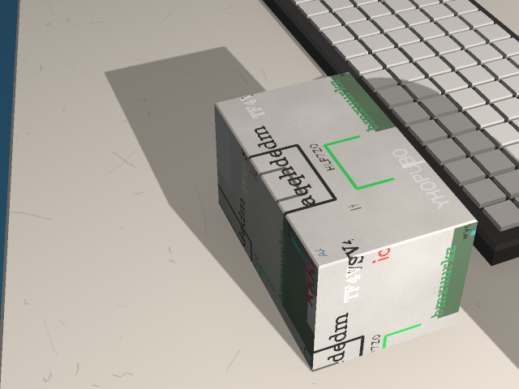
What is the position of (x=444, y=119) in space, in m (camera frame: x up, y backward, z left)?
(0.043, -0.516, -0.107)

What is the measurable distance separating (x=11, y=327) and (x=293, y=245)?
0.144 meters

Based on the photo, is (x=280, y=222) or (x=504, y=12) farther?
(x=504, y=12)

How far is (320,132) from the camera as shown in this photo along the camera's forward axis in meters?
0.424

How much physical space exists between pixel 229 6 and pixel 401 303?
0.326 metres

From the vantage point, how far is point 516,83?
1.782 feet

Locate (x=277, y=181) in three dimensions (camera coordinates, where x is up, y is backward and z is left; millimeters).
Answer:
(6, -397, -8)

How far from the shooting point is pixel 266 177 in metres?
0.399

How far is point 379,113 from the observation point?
0.435 metres

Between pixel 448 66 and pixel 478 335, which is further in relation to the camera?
pixel 448 66

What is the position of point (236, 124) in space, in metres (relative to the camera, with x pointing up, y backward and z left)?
(0.034, -0.429, 0.011)

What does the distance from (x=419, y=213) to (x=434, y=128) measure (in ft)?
0.462

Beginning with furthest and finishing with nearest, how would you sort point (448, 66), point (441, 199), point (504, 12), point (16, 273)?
point (504, 12), point (448, 66), point (16, 273), point (441, 199)

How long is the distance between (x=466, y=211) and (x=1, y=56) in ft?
6.609

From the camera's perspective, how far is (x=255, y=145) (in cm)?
41.6

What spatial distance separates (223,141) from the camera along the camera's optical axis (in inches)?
17.51

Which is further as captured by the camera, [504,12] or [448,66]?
[504,12]

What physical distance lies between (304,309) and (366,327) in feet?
0.097

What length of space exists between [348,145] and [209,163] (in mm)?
120

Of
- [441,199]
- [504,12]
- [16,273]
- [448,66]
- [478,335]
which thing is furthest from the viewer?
[504,12]

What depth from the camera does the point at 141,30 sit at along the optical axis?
2.049 ft

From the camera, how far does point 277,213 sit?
39.0 centimetres

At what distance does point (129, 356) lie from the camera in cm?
40.9
